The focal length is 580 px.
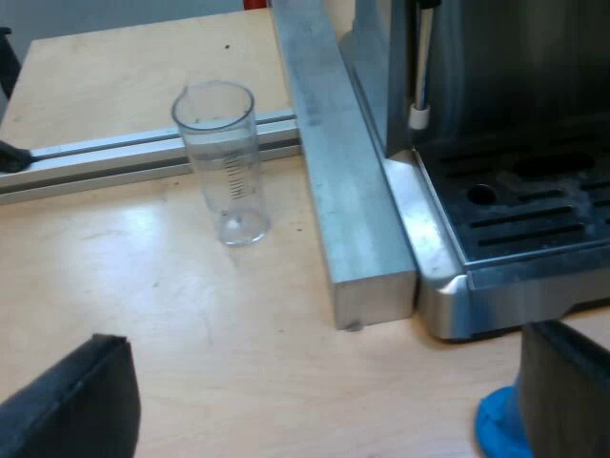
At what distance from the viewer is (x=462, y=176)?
390 millimetres

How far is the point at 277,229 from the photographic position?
0.449 metres

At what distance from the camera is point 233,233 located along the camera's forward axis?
43.1cm

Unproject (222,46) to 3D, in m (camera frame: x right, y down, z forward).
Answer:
(-0.099, -0.217, 0.639)

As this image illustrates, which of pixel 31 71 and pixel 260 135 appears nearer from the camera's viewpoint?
pixel 260 135

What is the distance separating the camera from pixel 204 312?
0.402 m

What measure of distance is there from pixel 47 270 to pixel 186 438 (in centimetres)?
18.5

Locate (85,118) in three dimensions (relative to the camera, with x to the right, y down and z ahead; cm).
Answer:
(-22.1, -12.1, 56.7)

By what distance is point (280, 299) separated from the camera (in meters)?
0.405

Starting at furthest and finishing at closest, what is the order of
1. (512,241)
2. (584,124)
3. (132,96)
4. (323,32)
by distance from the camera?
(132,96) → (323,32) → (584,124) → (512,241)

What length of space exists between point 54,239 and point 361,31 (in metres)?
0.290

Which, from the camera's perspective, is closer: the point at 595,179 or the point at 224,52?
the point at 595,179

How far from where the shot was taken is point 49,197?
49.4 cm

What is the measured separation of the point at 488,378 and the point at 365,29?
262 mm

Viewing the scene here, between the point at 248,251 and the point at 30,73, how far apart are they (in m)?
0.374

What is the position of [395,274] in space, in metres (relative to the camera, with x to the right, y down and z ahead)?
(0.050, 0.019, 0.348)

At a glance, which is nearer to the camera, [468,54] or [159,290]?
[468,54]

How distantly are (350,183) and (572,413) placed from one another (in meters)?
0.311

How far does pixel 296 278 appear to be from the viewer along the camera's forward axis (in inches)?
16.37

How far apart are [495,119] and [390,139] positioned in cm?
7.5

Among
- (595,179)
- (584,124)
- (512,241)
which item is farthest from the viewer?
(584,124)

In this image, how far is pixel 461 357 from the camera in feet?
1.194

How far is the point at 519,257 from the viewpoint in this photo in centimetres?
34.1
